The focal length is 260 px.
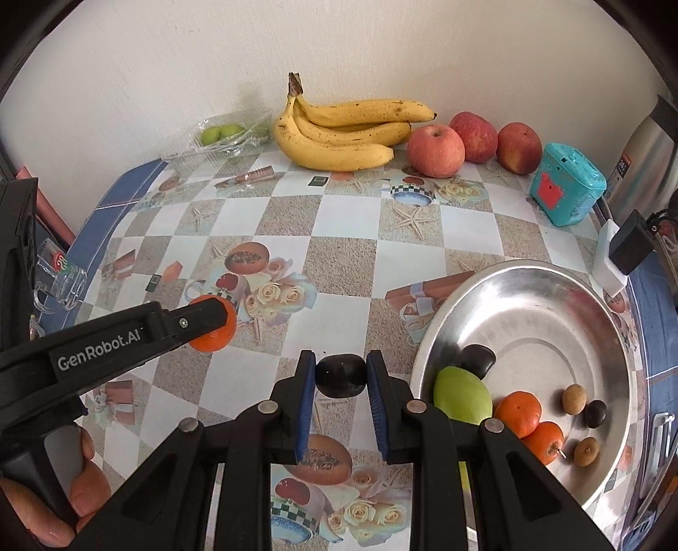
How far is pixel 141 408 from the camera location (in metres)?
0.190

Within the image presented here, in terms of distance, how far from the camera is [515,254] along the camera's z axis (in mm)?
223

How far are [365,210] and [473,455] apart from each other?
0.819 feet

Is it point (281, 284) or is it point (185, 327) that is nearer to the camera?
point (185, 327)

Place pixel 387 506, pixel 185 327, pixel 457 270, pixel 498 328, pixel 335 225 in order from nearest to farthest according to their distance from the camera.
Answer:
pixel 185 327
pixel 387 506
pixel 498 328
pixel 457 270
pixel 335 225

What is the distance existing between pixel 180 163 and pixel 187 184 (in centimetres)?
11.3

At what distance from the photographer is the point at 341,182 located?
11.73 inches

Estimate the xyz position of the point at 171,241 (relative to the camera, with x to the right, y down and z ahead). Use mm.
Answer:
(-222, -67, 293)

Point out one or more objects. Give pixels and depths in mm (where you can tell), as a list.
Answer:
- steel basin (530, 297): 192 mm
- teal box (566, 191)
- green mango (462, 396): 144 mm
- tablecloth (348, 254): 244 mm
- dark plum (341, 376): 120 mm
- clear tray (225, 136)

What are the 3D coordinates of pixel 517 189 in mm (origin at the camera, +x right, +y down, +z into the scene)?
(244, -139, 272)

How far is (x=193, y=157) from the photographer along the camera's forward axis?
41.5 cm

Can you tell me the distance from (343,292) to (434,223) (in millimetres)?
122

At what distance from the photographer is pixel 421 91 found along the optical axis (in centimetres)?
29.9

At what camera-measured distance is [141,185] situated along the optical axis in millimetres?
414

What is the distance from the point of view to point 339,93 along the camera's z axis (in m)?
0.331

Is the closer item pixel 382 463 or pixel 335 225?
pixel 382 463

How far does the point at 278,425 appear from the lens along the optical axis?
0.241 ft

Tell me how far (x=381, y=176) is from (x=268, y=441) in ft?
1.021
